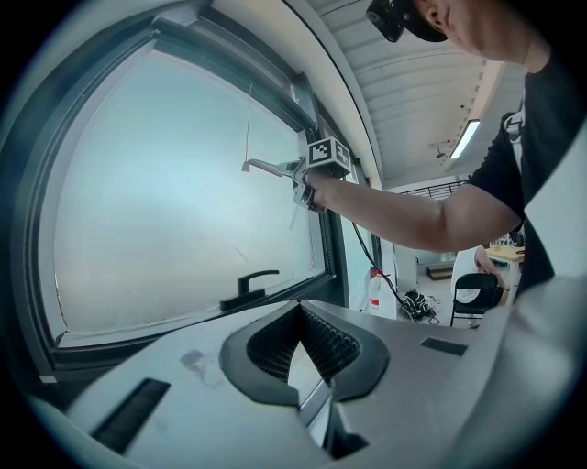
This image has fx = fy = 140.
**Question:** What's the depth to the spot at (271,168) (centimeters)? Roughly is fine. Use a full sentence.
**Answer:** Seen from the camera, the spot at (271,168) lies at a depth of 38 centimetres.

**Question:** Find the real distance, not the image one, between the surface at (257,149) and the spot at (271,168). In centimeters, please. Roughly is fine. Use a full sentence.
**Answer:** The real-world distance between the surface at (257,149) and the spot at (271,168) is approximately 13 centimetres.

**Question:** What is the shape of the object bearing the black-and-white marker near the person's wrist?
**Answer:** The object bearing the marker is shaped like a cube.

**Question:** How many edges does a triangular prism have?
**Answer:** A triangular prism has nine edges.

**Question:** Depth estimate for the surface at (256,188), please. In centimeters, please. Roughly is fine. Use a full sentence.
**Answer:** Along the camera's viewing axis, the surface at (256,188) is 41 centimetres out.

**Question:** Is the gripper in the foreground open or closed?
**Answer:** The gripper is partly open, with its jaws meeting or nearly meeting at the tips and a gap between them nearer the base.

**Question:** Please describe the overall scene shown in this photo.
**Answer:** A gripper with dark, textured jaws is in the foreground, facing a large frosted window with a dark frame and a black handle. On the right, a person in a dark short-sleeved top extends an arm towards the window, with a marked device at the hand. Behind them is a bright room with a ceiling light, where another person is seated on a black chair.

**Question:** Tell me how far into the scene the surface at (324,118) sits, measured from the camera. In centimeters, please. Roughly is fine. Use a full sentence.
**Answer:** From the lens, the surface at (324,118) is about 123 centimetres away.

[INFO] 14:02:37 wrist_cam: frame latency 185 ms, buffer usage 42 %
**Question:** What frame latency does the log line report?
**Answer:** 185 ms

